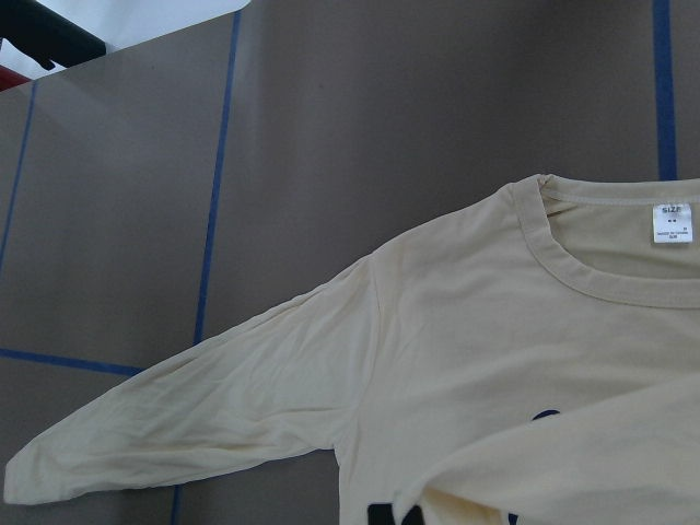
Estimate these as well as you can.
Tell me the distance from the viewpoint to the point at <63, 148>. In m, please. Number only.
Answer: 0.680
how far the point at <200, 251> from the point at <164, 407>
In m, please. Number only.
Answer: 0.159
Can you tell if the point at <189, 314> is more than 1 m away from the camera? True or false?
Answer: false
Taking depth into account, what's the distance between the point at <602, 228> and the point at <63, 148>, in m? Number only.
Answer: 0.664
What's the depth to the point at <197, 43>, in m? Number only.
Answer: 0.579
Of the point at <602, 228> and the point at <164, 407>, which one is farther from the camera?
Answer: point at <164, 407>
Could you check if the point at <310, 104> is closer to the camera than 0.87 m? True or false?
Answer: true
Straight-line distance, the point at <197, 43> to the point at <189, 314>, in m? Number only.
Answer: 0.312
